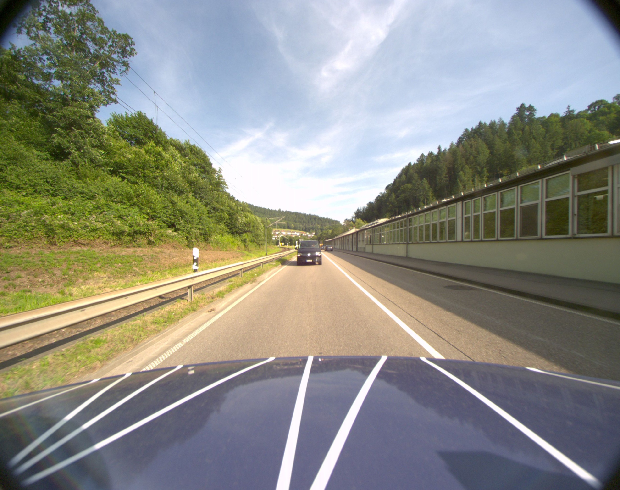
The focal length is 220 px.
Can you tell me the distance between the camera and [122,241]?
16.6 m

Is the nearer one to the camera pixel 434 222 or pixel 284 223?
pixel 434 222

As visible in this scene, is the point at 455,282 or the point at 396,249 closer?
the point at 455,282

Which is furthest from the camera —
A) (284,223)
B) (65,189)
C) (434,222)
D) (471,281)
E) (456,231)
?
(284,223)

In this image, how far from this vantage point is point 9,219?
36.1 feet

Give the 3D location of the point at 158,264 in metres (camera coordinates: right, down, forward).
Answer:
(-11.34, 1.22, 16.18)

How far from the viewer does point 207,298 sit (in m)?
6.45

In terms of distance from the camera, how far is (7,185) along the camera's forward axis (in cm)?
1665

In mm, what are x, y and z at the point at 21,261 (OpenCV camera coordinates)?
(-12897, 620, 9702)

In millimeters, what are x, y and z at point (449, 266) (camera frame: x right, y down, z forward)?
(8331, 1166, 13111)

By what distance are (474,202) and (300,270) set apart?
1079 centimetres

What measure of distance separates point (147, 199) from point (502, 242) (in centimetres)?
2710

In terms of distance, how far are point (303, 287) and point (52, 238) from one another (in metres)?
14.6

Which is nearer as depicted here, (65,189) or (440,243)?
(440,243)

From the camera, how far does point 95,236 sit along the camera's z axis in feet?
47.3

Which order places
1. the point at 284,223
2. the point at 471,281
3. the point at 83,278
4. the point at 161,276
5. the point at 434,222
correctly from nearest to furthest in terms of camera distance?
the point at 471,281
the point at 83,278
the point at 161,276
the point at 434,222
the point at 284,223

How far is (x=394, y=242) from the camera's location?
80.0ft

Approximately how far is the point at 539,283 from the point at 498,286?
5.36ft

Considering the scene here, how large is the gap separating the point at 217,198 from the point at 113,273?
27816 millimetres

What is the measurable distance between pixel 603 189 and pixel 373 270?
901 cm

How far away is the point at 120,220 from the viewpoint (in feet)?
58.5

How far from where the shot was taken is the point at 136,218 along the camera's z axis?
19.1 meters

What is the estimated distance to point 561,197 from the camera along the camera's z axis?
25.9ft
